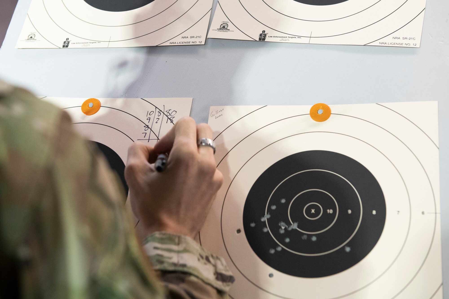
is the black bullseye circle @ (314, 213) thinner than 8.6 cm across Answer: No
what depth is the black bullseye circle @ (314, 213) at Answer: Roughly 50.9 cm.
